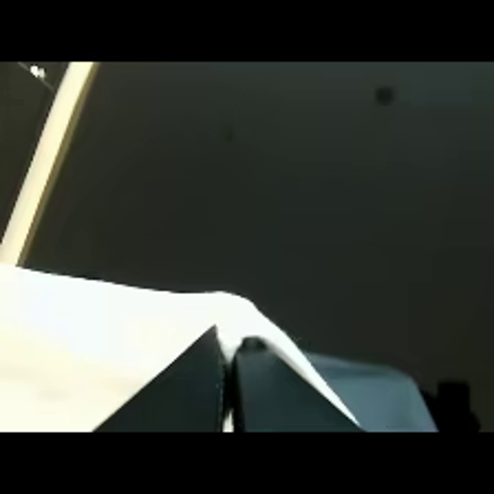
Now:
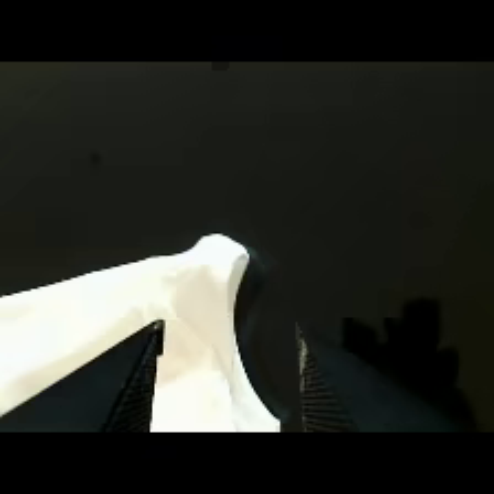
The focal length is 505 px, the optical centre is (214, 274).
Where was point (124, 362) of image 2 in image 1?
on the gripper
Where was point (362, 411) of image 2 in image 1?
on the gripper
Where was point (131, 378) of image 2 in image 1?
on the gripper
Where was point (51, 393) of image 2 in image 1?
on the gripper
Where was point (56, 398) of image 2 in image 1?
on the gripper
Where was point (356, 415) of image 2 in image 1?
on the gripper
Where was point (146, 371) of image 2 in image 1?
on the gripper
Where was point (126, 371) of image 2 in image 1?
on the gripper
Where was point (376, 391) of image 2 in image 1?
on the gripper
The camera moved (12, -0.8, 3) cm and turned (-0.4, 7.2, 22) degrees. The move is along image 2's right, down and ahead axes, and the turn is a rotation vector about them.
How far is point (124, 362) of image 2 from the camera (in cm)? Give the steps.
Match in image 1: it moves with the camera, so can't triangulate
Depth by eye ~ 13.0 cm
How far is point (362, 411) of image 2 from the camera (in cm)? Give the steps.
Match in image 1: it moves with the camera, so can't triangulate
Depth by eye ~ 10.8 cm
